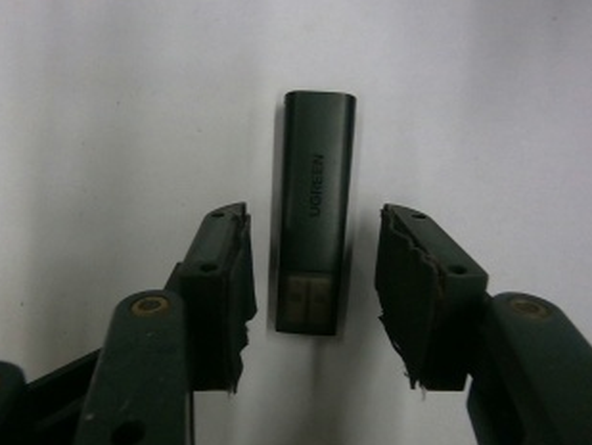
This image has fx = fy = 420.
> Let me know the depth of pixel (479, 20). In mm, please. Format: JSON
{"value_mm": 116}
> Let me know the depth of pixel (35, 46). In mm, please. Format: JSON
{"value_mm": 112}
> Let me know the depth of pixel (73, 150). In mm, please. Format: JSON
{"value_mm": 111}
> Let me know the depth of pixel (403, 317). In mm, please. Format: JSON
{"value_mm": 83}
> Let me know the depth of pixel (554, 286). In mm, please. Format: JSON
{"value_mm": 114}
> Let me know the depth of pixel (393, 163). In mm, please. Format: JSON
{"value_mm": 114}
